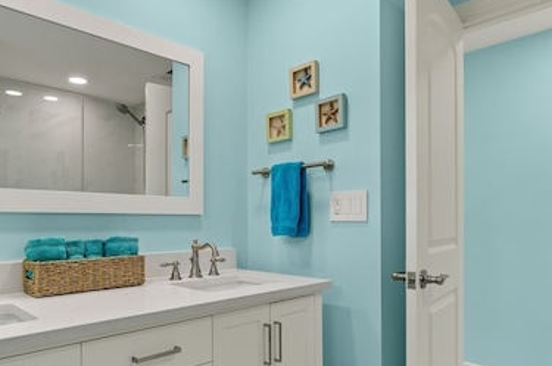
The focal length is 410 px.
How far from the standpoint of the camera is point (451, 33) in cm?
194

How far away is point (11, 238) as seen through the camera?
1300 mm

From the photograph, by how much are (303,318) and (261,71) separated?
4.20 ft

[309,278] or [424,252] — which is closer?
[424,252]

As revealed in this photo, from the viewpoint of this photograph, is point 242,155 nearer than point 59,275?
No

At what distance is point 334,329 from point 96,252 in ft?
3.47

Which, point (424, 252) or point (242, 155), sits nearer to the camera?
point (424, 252)

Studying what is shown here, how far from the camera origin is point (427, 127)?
1.60 m

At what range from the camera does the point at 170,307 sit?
1089 mm

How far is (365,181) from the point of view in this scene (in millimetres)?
1734

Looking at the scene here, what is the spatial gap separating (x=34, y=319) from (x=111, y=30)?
1212mm

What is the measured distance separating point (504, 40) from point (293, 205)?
6.95 feet

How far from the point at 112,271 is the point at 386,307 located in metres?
1.09

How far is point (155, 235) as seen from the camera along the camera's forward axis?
68.9 inches

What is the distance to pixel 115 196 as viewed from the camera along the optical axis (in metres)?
1.61

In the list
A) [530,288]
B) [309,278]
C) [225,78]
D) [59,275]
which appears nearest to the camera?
[59,275]

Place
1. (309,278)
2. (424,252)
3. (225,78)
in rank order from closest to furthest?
(424,252) < (309,278) < (225,78)

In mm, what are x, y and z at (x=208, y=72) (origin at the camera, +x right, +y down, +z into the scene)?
(-348, -539, 2052)

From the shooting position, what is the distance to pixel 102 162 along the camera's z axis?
1.59 meters

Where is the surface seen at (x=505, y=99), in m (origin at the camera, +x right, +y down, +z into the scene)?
(1.51, -0.54, 3.05)

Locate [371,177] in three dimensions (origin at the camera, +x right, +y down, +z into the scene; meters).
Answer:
(0.37, -0.01, 1.72)

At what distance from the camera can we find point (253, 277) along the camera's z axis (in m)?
1.82

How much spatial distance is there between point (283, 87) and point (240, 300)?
1.16 metres
